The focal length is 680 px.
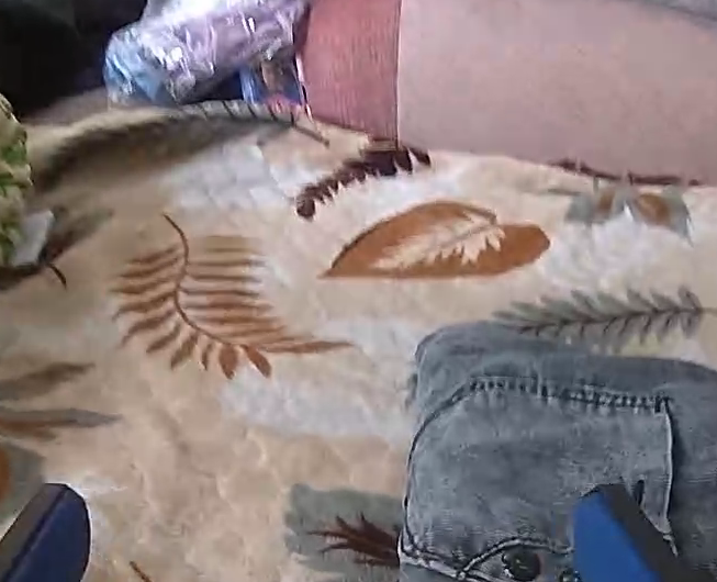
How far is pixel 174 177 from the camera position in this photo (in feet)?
1.822

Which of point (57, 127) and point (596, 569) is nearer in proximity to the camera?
point (596, 569)

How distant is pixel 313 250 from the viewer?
497 mm

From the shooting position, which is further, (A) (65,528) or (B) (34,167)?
(B) (34,167)

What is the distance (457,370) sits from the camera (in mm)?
310

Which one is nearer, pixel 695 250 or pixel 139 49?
pixel 695 250

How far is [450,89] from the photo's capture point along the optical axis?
0.613 m

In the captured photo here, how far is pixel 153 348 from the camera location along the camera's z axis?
1.285ft

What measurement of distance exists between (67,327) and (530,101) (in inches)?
17.79

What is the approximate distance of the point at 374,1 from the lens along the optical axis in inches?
24.33

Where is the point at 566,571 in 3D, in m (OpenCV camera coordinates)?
(0.075, 0.099, 0.217)

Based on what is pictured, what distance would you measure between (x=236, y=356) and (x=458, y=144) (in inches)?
13.35

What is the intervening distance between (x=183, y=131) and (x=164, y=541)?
38.9 centimetres

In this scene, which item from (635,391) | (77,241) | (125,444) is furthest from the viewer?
(77,241)

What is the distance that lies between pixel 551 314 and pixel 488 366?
151mm

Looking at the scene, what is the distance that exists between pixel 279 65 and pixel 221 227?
24.1 centimetres

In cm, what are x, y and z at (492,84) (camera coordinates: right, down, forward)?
(12.7, -19.5, 60.6)

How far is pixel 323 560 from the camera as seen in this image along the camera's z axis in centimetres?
28.4

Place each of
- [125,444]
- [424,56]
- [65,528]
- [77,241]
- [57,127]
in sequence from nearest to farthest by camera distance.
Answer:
[65,528]
[125,444]
[77,241]
[57,127]
[424,56]

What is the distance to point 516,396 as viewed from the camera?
0.942 ft

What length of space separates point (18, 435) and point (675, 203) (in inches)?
21.74

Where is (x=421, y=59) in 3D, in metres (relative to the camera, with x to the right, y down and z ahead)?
(0.060, -0.219, 0.611)

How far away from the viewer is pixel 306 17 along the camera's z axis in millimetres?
655
